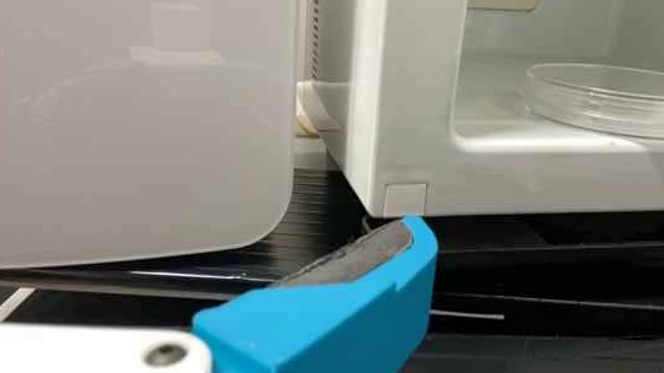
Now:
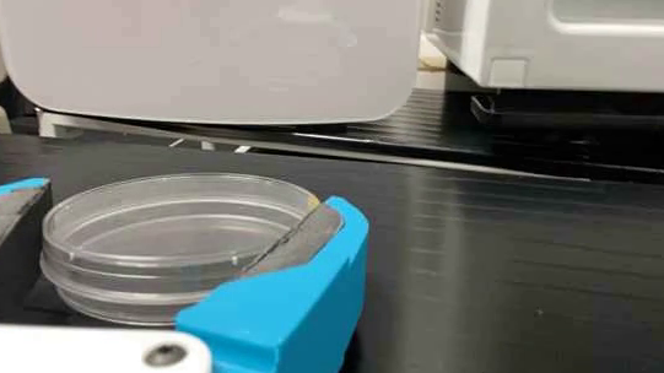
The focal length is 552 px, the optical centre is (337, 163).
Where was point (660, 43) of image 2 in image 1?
[578, 161]
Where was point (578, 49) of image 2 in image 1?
[486, 170]
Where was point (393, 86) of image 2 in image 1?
[263, 205]
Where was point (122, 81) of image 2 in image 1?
out of view
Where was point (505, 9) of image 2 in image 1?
[397, 125]
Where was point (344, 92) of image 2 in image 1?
[199, 216]
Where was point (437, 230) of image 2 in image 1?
out of view
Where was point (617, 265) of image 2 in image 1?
out of view
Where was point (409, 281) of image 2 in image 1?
out of view
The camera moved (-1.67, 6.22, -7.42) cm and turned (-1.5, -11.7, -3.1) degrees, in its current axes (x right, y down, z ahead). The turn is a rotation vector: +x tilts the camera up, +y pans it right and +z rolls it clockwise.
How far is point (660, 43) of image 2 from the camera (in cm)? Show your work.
Same point in image 1: (578, 161)
Lens distortion: small
Without the rotation = (578, 161) rotated by (1.5, 11.7, 3.1) degrees = (728, 163)
Disparity in y = 163 - 43 = 120 px
Pixels from centre = 163 - 163 = 0 px
Depth = (focal length · move down - pixels from centre · move ahead) / disparity = (552 · 6.22 - 0 · (-7.42)) / 120 = (3433.44 - 0) / 120 = 3433.44 / 120 = 28.6 cm
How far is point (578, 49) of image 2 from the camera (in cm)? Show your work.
Same point in image 1: (486, 170)
Lens distortion: small
Without the rotation = (486, 170) rotated by (1.5, 11.7, 3.1) degrees = (616, 167)
Disparity in y = 167 - 49 = 118 px
Pixels from centre = 167 - 163 = 4 px
Depth = (focal length · move down - pixels from centre · move ahead) / disparity = (552 · 6.22 - 4 · (-7.42)) / 118 = (3433.44 - (-29.68)) / 118 = 3463.12 / 118 = 29.3 cm
